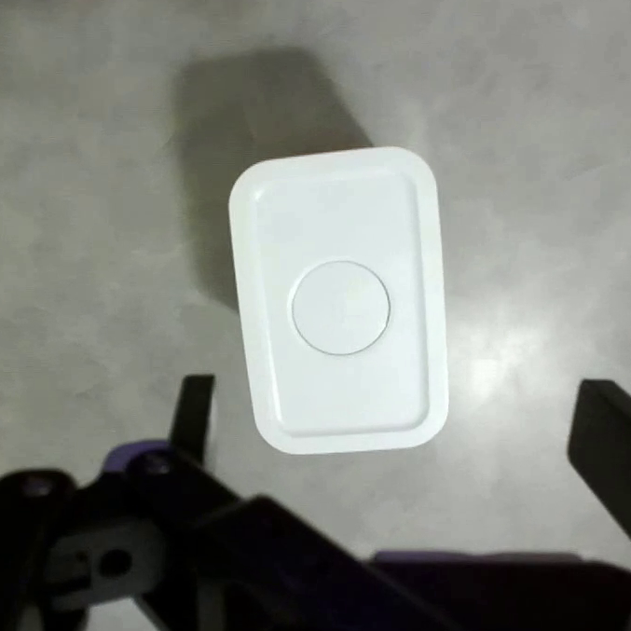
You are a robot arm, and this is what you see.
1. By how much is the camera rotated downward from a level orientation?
76 deg
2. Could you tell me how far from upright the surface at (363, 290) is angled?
88 deg
